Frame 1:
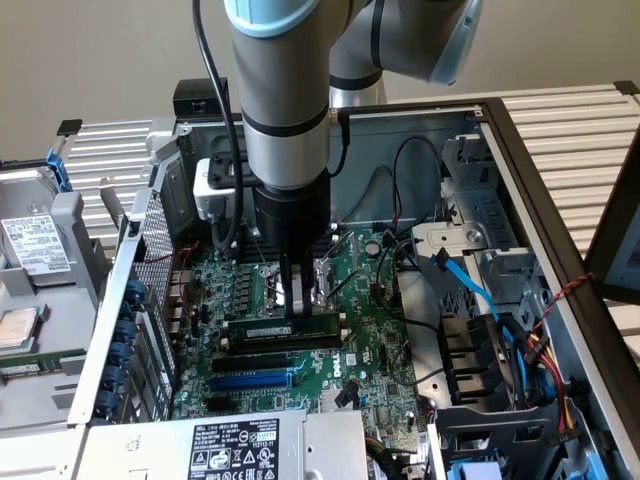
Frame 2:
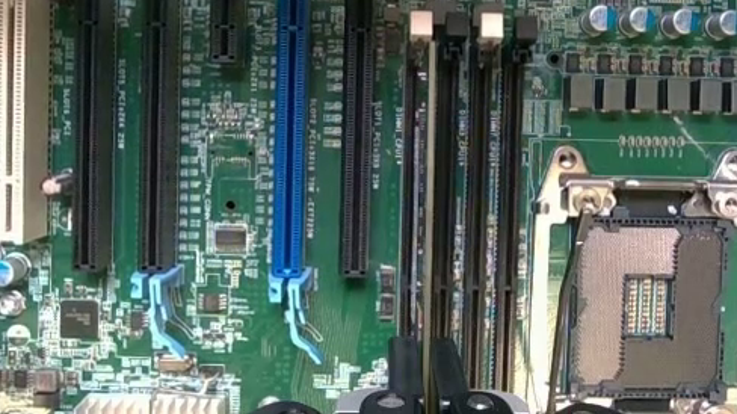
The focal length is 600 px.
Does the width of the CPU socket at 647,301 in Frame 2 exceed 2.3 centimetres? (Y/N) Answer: Y.
